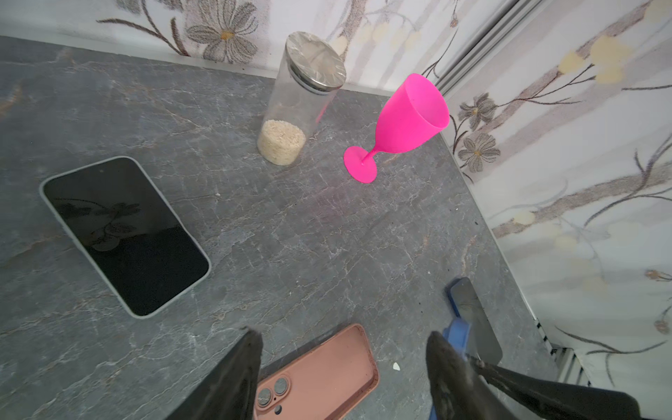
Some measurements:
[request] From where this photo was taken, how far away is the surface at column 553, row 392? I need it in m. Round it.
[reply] 0.14 m
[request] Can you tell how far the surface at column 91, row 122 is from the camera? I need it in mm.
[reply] 254 mm
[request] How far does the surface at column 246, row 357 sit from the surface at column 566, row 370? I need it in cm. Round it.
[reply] 77 cm
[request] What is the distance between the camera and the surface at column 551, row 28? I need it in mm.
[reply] 520 mm
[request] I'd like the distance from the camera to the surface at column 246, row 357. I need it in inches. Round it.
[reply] 3 in
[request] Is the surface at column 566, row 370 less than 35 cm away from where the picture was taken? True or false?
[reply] False
